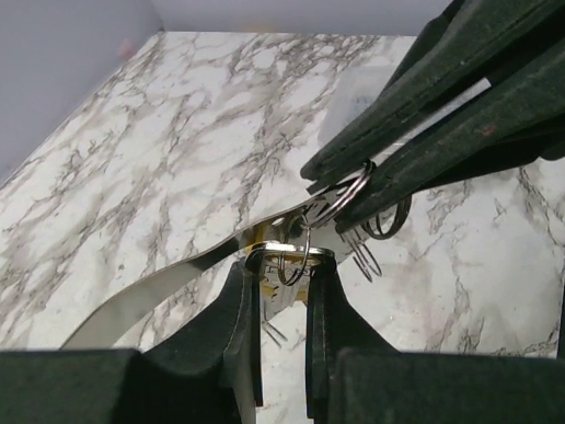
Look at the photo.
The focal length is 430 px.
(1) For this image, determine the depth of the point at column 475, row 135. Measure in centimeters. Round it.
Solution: It's roughly 9 cm from the lens.
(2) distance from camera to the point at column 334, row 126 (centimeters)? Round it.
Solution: It's 52 cm away.
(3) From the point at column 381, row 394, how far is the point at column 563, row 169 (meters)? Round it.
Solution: It comes to 0.46 m.
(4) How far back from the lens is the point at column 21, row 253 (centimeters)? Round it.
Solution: The depth is 53 cm.
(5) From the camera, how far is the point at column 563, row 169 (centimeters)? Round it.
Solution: Around 40 cm.
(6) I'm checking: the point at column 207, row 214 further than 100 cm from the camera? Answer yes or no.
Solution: no
